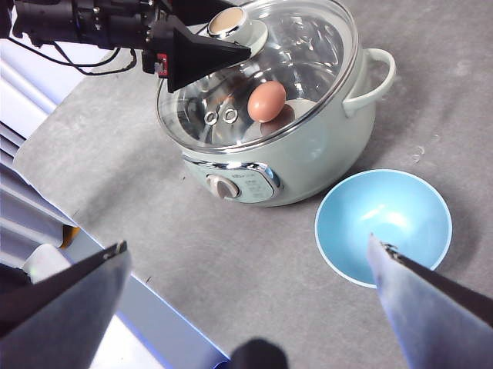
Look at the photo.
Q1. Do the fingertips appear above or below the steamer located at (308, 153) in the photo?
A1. Below

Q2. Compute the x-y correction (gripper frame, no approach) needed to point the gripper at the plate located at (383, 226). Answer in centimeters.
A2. right by 13.8, then down by 10.3

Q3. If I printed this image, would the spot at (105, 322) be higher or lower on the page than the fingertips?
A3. Lower

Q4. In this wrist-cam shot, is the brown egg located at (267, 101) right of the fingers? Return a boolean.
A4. True

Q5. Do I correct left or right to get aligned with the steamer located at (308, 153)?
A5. right

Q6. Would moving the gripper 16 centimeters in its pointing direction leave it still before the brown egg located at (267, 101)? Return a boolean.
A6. True

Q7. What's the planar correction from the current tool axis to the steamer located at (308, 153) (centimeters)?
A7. right by 5.6, then down by 2.5

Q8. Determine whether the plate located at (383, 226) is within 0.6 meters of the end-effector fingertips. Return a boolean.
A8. True

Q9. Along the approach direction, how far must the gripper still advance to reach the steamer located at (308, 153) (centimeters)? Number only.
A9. 21.8

